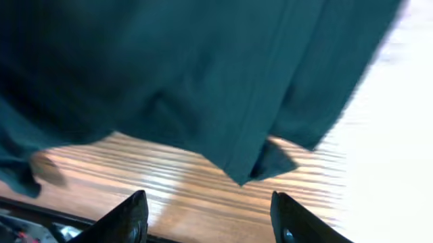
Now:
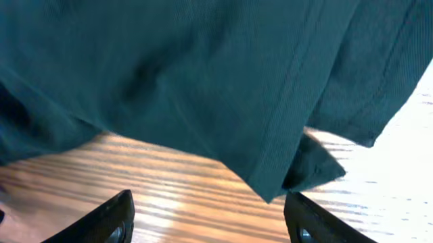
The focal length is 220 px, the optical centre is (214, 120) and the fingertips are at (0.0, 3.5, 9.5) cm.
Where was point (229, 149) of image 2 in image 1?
[211, 149]
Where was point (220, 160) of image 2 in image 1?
[204, 156]
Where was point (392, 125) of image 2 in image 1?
[326, 137]
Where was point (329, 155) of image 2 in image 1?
[285, 155]
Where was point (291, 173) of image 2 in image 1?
[256, 167]
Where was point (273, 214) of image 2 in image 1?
[248, 192]
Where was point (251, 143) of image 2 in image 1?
[227, 144]
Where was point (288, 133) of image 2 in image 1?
[252, 141]
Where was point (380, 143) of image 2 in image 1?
[320, 148]
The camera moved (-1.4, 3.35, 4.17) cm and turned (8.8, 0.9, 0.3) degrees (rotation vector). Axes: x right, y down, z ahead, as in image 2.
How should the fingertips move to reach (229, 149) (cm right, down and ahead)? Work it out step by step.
In image 1: (211, 149)
Lens distortion: small
Without the rotation = (211, 149) rotated by (-8.8, -0.9, -0.3) degrees = (208, 184)
Disparity in y = 184 − 149 = 35 px
Pixels from centre = 184 − 120 = 64 px
Depth = (focal length × move down − pixels from centre × move ahead) / disparity = (220 × 3.35 − 64 × 4.17) / 35 = (737 − 266.88) / 35 = 470.12 / 35 = 13.4 cm
Right of the camera = (x − centre x) × depth / focal length = (229 − 214) × 13.4 / 220 = 0.9 cm
Down from the camera = (y − centre y) × depth / focal length = (149 − 120) × 13.4 / 220 = 1.8 cm
From the fingertips = (right, down, depth) − fingertips = (0.9, 1.8, 13.4) − (0.0, 3.5, 9.5) = (0.9, -1.7, 3.9) cm
Is that point where the fingertips would close? no
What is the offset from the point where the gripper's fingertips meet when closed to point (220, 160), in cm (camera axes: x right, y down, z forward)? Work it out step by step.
In image 1: (204, 156)
Lens distortion: small
Without the rotation = (204, 156) rotated by (-8.8, -0.9, -0.3) degrees = (200, 192)
Disparity in y = 192 − 160 = 32 px
Pixels from centre = 192 − 120 = 72 px
Depth = (focal length × move down − pixels from centre × move ahead) / disparity = (220 × 3.35 − 72 × 4.17) / 32 = (737 − 300.24) / 32 = 436.76 / 32 = 13.6 cm
Right of the camera = (x − centre x) × depth / focal length = (220 − 214) × 13.6 / 220 = 0.4 cm
Down from the camera = (y − centre y) × depth / focal length = (160 − 120) × 13.6 / 220 = 2.5 cm
From the fingertips = (right, down, depth) − fingertips = (0.4, 2.5, 13.6) − (0.0, 3.5, 9.5) = (0.4, -1.0, 4.1) cm
Is that point where the fingertips would close? no
